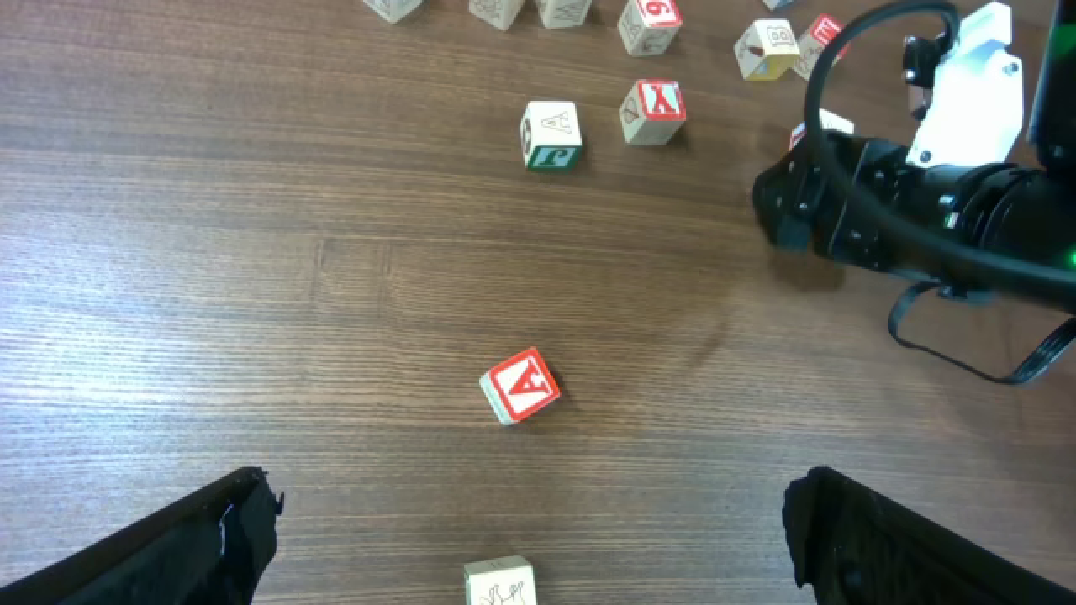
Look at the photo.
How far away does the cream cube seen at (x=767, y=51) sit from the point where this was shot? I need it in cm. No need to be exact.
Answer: About 39 cm.
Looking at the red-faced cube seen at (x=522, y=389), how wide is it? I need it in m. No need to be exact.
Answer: Somewhere near 0.03 m.
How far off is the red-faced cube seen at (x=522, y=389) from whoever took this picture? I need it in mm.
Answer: It's about 280 mm away.
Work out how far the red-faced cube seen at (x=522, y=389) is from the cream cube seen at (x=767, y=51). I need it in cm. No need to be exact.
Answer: roughly 30 cm
